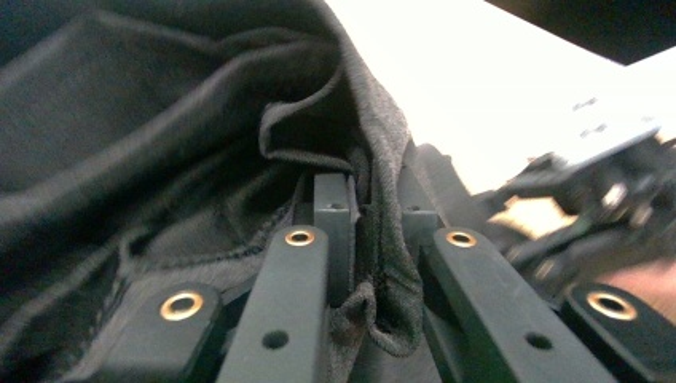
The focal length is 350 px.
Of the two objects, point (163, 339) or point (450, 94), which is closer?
point (163, 339)

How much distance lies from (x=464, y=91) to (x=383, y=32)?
0.136m

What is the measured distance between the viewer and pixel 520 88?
1.272 ft

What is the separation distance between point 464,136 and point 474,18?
218 millimetres

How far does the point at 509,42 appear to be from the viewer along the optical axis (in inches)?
17.05

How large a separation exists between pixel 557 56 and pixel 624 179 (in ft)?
1.105

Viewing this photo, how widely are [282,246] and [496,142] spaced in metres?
0.325

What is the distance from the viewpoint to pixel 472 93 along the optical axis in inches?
15.03

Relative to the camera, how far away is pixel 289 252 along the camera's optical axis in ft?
0.235

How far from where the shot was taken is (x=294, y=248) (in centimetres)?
7.3

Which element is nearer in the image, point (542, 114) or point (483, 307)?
point (483, 307)

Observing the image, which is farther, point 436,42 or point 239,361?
point 436,42

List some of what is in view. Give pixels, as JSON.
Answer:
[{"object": "cloth", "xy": [160, 120]}]

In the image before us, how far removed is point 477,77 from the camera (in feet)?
1.300

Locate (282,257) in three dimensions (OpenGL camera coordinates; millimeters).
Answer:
(-11, -14, -70)

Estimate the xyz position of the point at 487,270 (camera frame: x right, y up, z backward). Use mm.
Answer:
(29, -15, -67)

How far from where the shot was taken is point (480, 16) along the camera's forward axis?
463 millimetres

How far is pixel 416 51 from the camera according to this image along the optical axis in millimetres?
420
